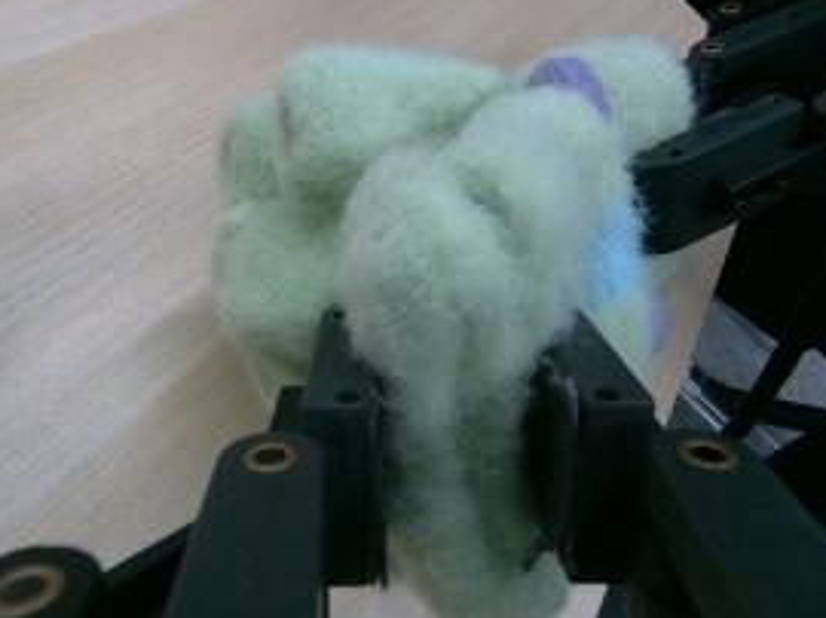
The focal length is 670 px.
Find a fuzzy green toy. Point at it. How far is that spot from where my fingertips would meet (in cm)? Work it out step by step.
Where the fingertips would meet: at (451, 347), depth ≈ 11.4 cm
Fuzzy green toy: at (432, 203), depth ≈ 7.4 cm
Forward = object depth - fingertip depth = 7.4 - 11.4 = -4.0 cm
Right of the fingertips ≈ -0.5 cm
Down from the fingertips ≈ -1.9 cm
Distance = √(forward² + right² + down²) = √((-4.0)² + (-0.5)² + (-1.9)²) = 4.5 cm
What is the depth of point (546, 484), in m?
0.083
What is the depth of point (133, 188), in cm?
15.4
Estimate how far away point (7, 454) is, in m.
0.116
